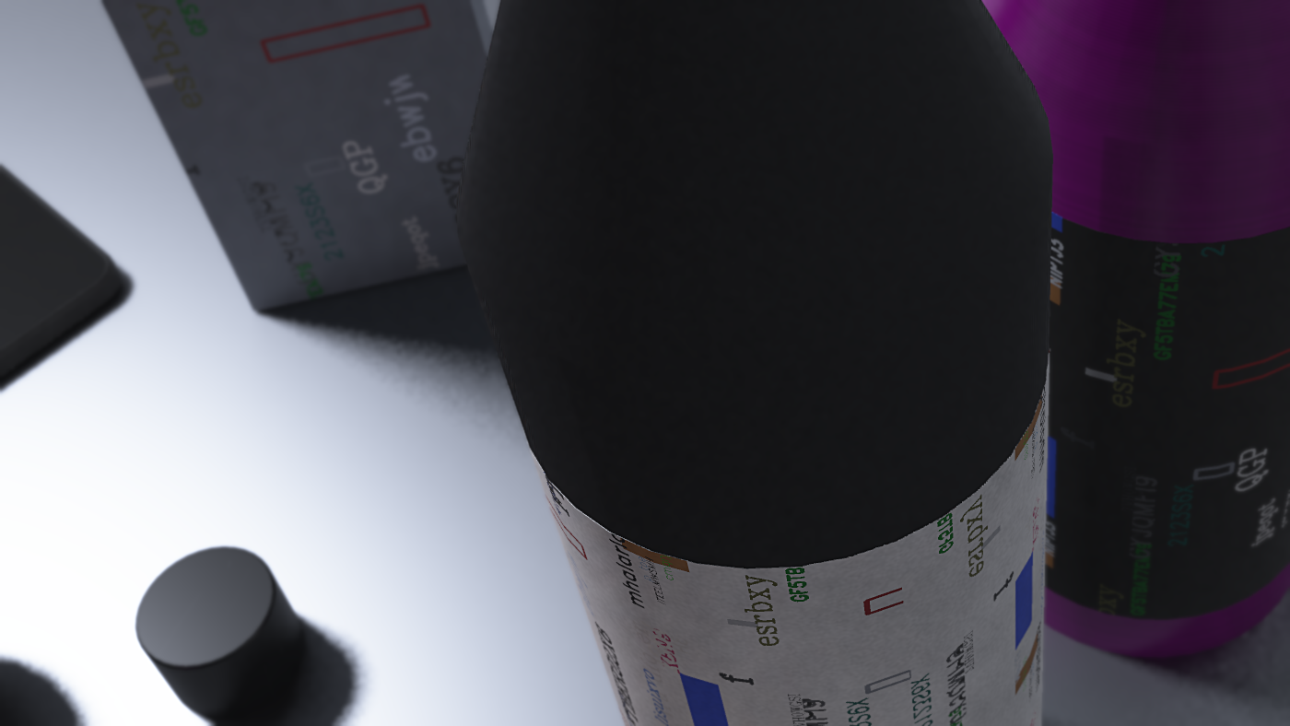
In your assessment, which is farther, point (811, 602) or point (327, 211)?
point (327, 211)

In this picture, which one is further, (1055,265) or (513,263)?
(1055,265)

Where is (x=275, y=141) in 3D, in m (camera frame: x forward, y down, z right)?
(0.442, -0.057, -0.095)

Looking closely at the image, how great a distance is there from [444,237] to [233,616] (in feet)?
0.435

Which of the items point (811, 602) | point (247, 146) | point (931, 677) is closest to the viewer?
point (811, 602)

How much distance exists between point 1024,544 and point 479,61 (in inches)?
9.18

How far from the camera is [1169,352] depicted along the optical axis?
0.295 metres

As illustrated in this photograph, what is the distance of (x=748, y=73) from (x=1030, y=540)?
0.332 feet

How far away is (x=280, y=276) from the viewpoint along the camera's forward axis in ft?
1.563

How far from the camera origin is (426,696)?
39.2 cm

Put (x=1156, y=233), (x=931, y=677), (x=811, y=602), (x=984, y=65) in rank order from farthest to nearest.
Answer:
(x=1156, y=233) → (x=931, y=677) → (x=811, y=602) → (x=984, y=65)

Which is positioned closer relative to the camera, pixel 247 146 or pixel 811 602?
pixel 811 602

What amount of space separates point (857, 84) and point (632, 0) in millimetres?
25

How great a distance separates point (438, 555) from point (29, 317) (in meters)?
0.155

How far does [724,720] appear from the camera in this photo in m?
0.254

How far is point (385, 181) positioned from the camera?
0.456 m

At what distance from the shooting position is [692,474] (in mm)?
207

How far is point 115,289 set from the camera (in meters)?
0.498

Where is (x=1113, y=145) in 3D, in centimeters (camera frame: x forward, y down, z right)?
(26.5, -3.4, 7.3)

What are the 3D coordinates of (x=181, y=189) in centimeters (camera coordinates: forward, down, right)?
(52.7, -5.4, -14.3)

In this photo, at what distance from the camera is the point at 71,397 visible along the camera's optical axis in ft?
1.558

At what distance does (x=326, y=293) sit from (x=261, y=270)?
0.020 m

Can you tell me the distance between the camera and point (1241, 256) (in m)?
0.277
